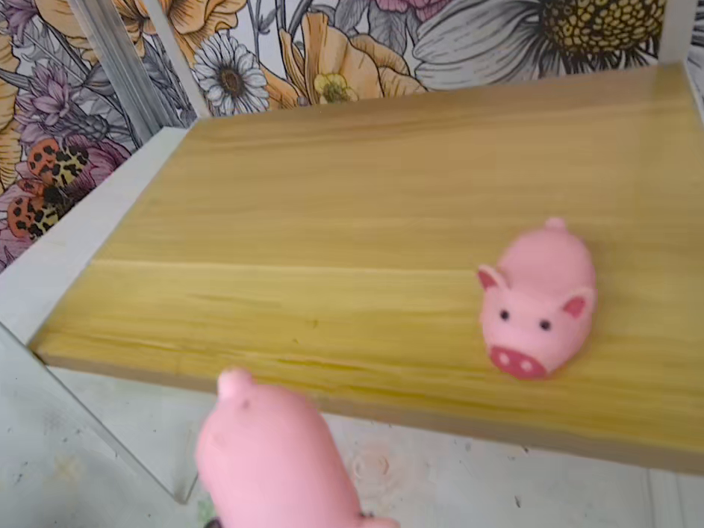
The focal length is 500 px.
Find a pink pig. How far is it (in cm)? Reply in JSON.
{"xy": [537, 314], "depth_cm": 14.7}
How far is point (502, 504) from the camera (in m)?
0.29
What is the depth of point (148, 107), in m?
0.81
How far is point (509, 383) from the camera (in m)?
0.16
